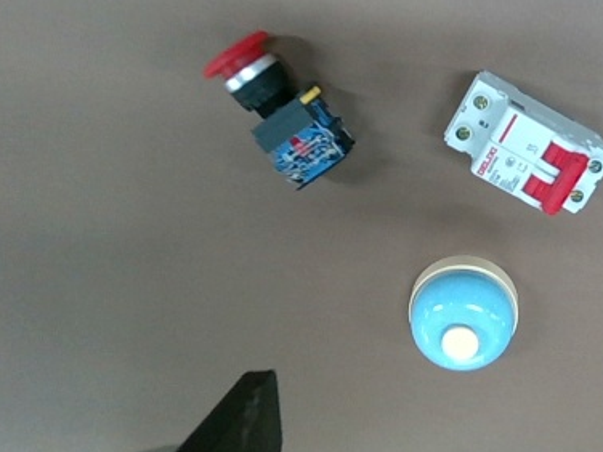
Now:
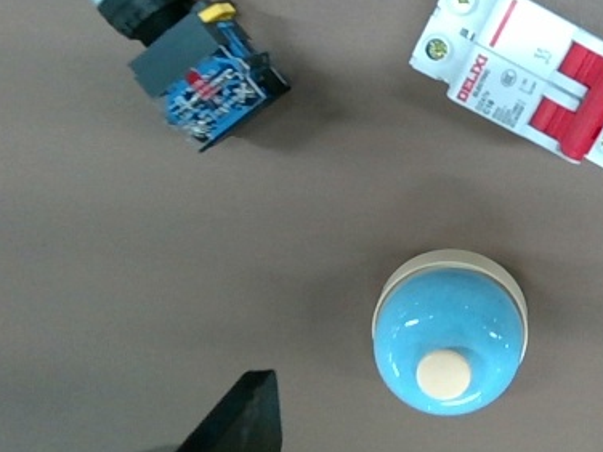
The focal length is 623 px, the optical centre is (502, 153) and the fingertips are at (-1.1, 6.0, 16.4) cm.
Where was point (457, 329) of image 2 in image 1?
[469, 313]
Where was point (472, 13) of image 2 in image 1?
[487, 110]
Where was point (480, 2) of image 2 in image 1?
[493, 104]
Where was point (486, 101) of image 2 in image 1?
[495, 175]
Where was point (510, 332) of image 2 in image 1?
[506, 315]
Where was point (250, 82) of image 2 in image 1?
[333, 144]
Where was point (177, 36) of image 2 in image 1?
[285, 113]
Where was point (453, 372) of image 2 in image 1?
[466, 342]
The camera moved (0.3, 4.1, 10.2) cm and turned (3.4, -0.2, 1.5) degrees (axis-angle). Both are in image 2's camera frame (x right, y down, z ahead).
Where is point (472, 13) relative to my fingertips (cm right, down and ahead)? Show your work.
Same point in image 1: (487, 110)
Lens distortion: small
Without the rotation = (487, 110) rotated by (-3.4, 0.2, -1.5) degrees = (489, 147)
Parallax in y = 147 - 13 = 134 px
Pixels from centre = 147 - 153 = -6 px
Depth = (focal length * move down - pixels from centre * move ahead) / parallax = (623 * 4.1 - (-6) * 10.2) / 134 = (2554.3 - (-61.2)) / 134 = 2615.5 / 134 = 19.5 cm
Right of the camera = (x - centre x) * depth / focal length = (472 - 502) * 19.5 / 623 = -0.9 cm
Down from the camera = (y - centre y) * depth / focal length = (13 - 153) * 19.5 / 623 = -4.4 cm
From the fingertips = (right, down, depth) - fingertips = (-0.9, -4.4, 19.5) - (-1.1, 6.0, 16.4) = (0.2, -10.4, 3.1) cm
Between the fingers? no
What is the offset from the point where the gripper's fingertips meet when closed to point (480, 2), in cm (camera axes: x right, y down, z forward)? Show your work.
Same point in image 1: (493, 104)
Lens distortion: small
Without the rotation = (493, 104) rotated by (-3.4, 0.2, -1.5) degrees = (494, 141)
Parallax in y = 141 - 2 = 139 px
Pixels from centre = 141 - 153 = -12 px
Depth = (focal length * move down - pixels from centre * move ahead) / parallax = (623 * 4.1 - (-12) * 10.2) / 139 = (2554.3 - (-122.4)) / 139 = 2676.7 / 139 = 19.3 cm
Right of the camera = (x - centre x) * depth / focal length = (480 - 502) * 19.3 / 623 = -0.7 cm
Down from the camera = (y - centre y) * depth / focal length = (2 - 153) * 19.3 / 623 = -4.7 cm
From the fingertips = (right, down, depth) - fingertips = (-0.7, -4.7, 19.3) - (-1.1, 6.0, 16.4) = (0.4, -10.7, 2.9) cm
Between the fingers? no
